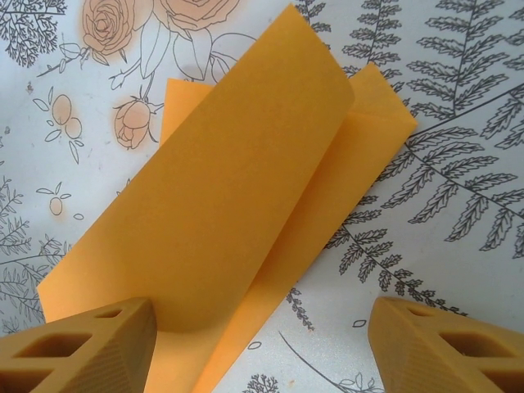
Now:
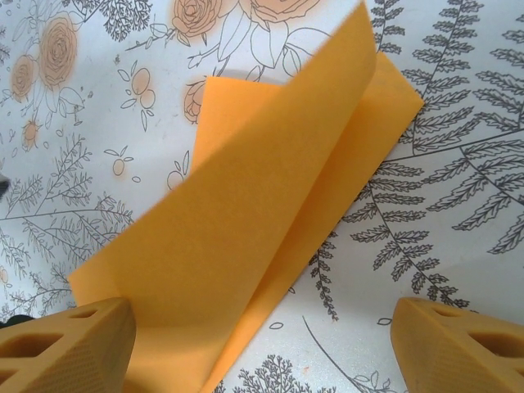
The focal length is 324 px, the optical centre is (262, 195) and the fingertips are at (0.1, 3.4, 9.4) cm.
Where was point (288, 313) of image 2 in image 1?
[264, 331]
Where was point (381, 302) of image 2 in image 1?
[354, 304]
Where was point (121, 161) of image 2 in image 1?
[58, 199]
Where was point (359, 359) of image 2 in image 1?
[341, 364]
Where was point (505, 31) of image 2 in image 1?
[427, 19]
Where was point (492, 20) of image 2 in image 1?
[413, 9]
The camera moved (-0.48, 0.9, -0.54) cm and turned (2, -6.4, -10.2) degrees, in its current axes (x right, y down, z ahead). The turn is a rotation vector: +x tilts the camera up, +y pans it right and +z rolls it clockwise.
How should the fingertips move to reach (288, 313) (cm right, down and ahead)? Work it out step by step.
Match in image 1: (264, 331)
Lens distortion: small
Corrected for the turn = (264, 331) rotated by (-2, 6.4, 10.2) degrees = (275, 346)
Parallax in y = 346 - 313 = 33 px
Pixels from centre = 346 - 195 = 151 px
Depth = (focal length * move down - pixels from centre * move ahead) / parallax = (324 * 0.9 - 151 * (-0.54)) / 33 = (291.6 - (-81.54)) / 33 = 373.14 / 33 = 11.3 cm
Right of the camera = (x - centre x) * depth / focal length = (288 - 262) * 11.3 / 324 = 0.9 cm
Down from the camera = (y - centre y) * depth / focal length = (313 - 195) * 11.3 / 324 = 4.1 cm
From the fingertips = (right, down, depth) - fingertips = (0.9, 4.1, 11.3) - (0.1, 3.4, 9.4) = (0.8, 0.7, 1.9) cm
Would closing now pinch that exact spot? maybe
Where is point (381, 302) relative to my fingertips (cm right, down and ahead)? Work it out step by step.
Match in image 1: (354, 304)
Lens distortion: small
Corrected for the turn = (354, 304) rotated by (-2, 6.4, 10.2) degrees = (373, 340)
Parallax in y = 340 - 302 = 38 px
Pixels from centre = 340 - 195 = 145 px
Depth = (focal length * move down - pixels from centre * move ahead) / parallax = (324 * 0.9 - 145 * (-0.54)) / 38 = (291.6 - (-78.3)) / 38 = 369.9 / 38 = 9.7 cm
Right of the camera = (x - centre x) * depth / focal length = (381 - 262) * 9.7 / 324 = 3.6 cm
Down from the camera = (y - centre y) * depth / focal length = (302 - 195) * 9.7 / 324 = 3.2 cm
From the fingertips = (right, down, depth) - fingertips = (3.6, 3.2, 9.7) - (0.1, 3.4, 9.4) = (3.5, -0.2, 0.3) cm
Would closing now pinch that exact spot? maybe
